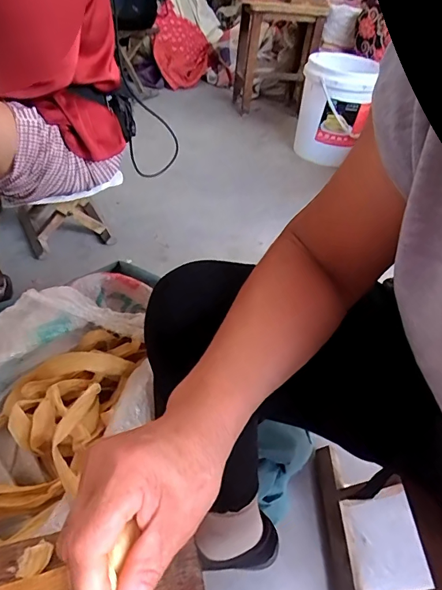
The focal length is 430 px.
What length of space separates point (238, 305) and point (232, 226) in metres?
0.95

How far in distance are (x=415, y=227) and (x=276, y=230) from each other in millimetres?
1033

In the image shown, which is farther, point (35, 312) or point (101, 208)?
point (101, 208)

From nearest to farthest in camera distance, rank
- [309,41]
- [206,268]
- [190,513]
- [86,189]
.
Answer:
[190,513] < [206,268] < [86,189] < [309,41]

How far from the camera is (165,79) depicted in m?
2.06

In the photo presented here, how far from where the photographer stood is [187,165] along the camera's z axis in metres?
1.62

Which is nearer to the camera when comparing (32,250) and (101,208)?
(32,250)

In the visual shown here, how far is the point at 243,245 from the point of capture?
121.7cm

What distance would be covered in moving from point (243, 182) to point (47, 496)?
1.24m

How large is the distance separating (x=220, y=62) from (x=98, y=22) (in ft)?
5.08

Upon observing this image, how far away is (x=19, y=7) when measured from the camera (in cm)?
63.3

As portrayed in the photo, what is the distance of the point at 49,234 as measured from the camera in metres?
1.12

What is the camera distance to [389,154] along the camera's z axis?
29.2 centimetres

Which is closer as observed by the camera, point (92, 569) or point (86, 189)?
point (92, 569)

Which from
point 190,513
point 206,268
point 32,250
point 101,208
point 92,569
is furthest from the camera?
point 101,208

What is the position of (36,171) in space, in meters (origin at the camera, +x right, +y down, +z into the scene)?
(-0.345, -0.231, 0.809)

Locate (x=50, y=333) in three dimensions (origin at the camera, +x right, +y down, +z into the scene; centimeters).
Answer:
(-20.0, 4.6, 50.8)

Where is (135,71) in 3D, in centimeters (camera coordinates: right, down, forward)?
(-38.6, -100.6, 195.2)

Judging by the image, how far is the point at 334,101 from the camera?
1.48m

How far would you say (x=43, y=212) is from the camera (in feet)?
3.73

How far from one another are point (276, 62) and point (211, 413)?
7.380 feet

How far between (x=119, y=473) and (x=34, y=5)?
2.383 ft

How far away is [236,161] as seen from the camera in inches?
64.50
